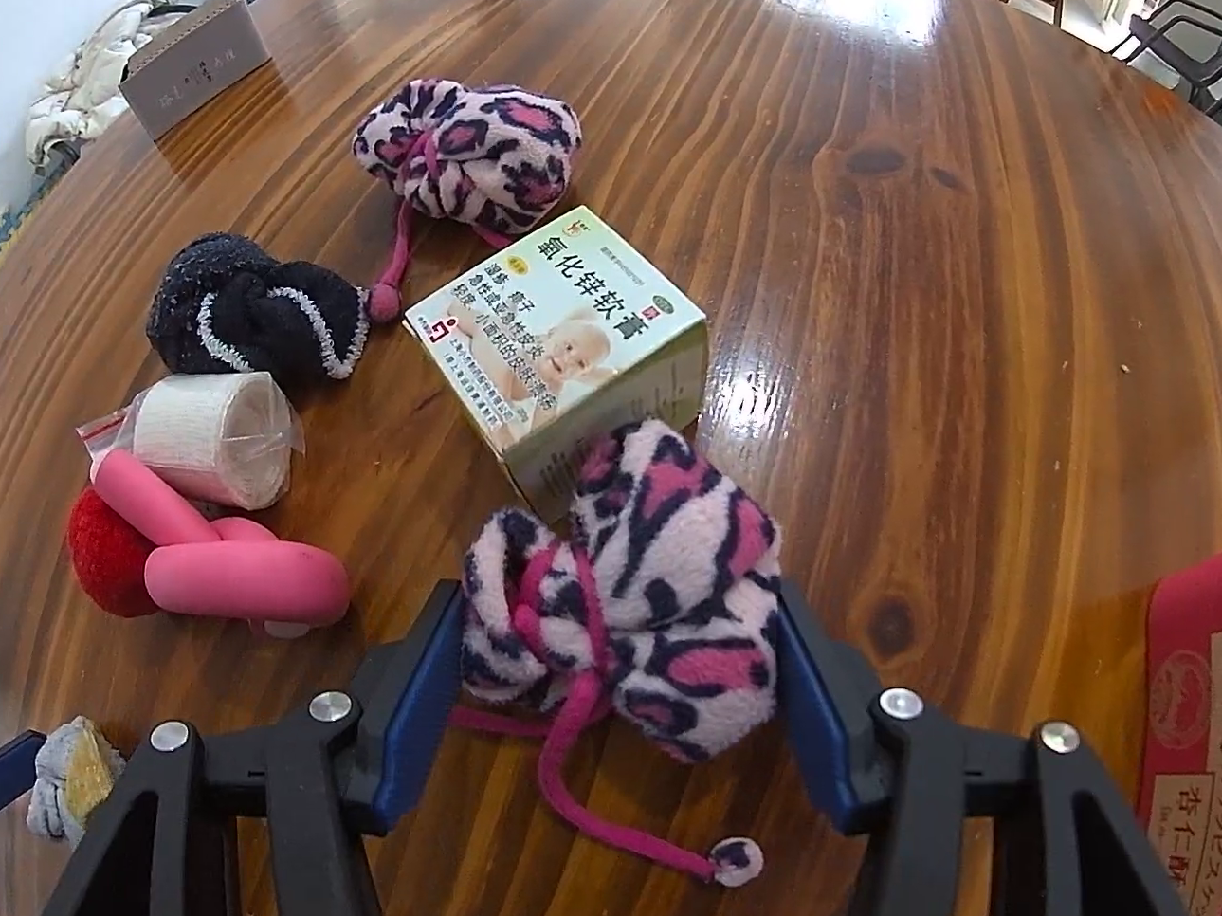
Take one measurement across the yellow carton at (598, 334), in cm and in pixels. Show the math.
Real size ≈ 4.9 cm
Edges: (472, 422), (671, 284)
Apparent size = √((671 − 472)² + (422 − 284)²) = 242 px
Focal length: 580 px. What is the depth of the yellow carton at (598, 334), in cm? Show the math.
Distance = focal length × real size ÷ apparent size = 580 × 4.9 ÷ 242 = 11.7 cm
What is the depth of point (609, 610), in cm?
9.8
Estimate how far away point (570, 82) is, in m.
0.228
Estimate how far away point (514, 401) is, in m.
0.108
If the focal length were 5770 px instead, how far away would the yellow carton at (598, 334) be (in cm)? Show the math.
Distance = focal length × real size ÷ apparent size = 5770 × 4.9 ÷ 242 = 116.8 cm
